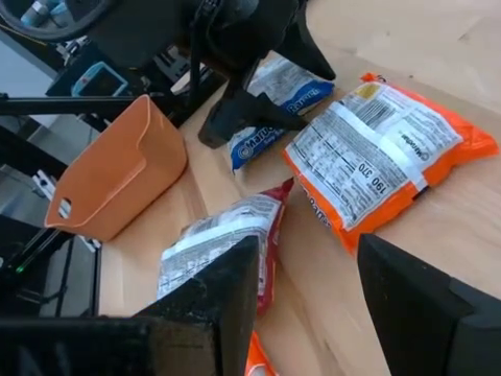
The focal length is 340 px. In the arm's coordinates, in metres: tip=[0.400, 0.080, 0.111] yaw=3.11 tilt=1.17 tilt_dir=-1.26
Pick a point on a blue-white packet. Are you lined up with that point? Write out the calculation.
Blue-white packet: at (295, 89)
Spot straight below the gripper: (433, 335)
Offset right in the image ≈ -0.062 m
Offset up in the image ≈ 0.257 m
Image right, in the arm's axes = (cos(yaw), sin(yaw)) = (cos(3.11), sin(3.11)) = (-1.000, 0.032)
Image up, in the arm's axes = (-sin(yaw), cos(yaw)) = (-0.032, -1.000)
Move = offset right × image right + offset up × image up = -0.062 × (-1.000, 0.032) + 0.257 × (-0.032, -1.000) = (0.054, -0.259) m
New position = tip + move = (0.400, 0.080) + (0.054, -0.259) = (0.454, -0.179) m
Length of the move = √(0.054² + (-0.259)²) = 0.265 m
Lined up (within 0.02 m)? 0.265 ≥ 0.02, so no
